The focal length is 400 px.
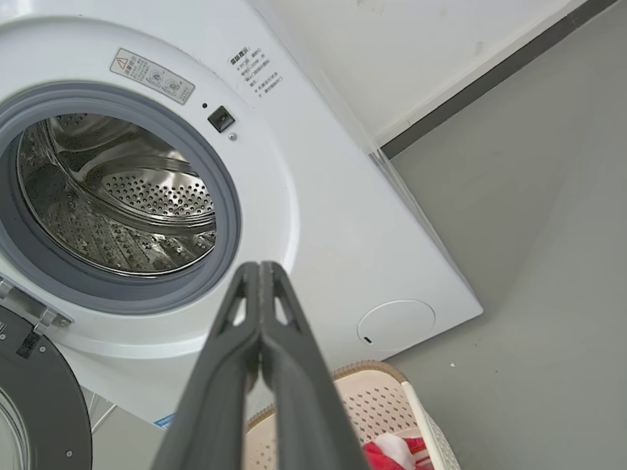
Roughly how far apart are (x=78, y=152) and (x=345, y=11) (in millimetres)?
651

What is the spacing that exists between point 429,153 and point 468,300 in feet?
1.687

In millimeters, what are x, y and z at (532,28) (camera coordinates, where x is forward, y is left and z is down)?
(964, -478, -454)

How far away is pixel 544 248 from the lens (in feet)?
2.202

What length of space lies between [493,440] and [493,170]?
0.524 metres

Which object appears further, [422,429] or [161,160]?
[161,160]

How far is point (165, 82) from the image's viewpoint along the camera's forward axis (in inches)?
15.88

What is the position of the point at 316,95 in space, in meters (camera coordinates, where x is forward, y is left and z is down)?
(0.413, -0.001, -0.139)

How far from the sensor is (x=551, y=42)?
0.982 m

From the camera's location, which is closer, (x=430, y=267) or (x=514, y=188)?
(x=430, y=267)

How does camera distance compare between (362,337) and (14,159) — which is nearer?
(14,159)

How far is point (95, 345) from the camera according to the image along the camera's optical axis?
600 millimetres

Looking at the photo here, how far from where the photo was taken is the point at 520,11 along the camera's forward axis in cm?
94.3

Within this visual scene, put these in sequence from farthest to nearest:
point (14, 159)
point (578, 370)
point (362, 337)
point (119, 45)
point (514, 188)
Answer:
point (514, 188), point (362, 337), point (578, 370), point (14, 159), point (119, 45)

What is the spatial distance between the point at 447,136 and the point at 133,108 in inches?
31.53

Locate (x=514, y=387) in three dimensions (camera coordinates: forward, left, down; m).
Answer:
(0.558, -0.262, 0.201)

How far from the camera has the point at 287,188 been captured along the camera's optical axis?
0.481 m

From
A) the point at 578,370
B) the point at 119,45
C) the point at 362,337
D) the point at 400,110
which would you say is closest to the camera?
the point at 119,45

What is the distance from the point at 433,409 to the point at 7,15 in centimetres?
69.7

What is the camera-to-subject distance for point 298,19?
904 mm

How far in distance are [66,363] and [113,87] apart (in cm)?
41.4

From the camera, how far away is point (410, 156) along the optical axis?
1066mm

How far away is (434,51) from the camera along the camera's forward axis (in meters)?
0.973
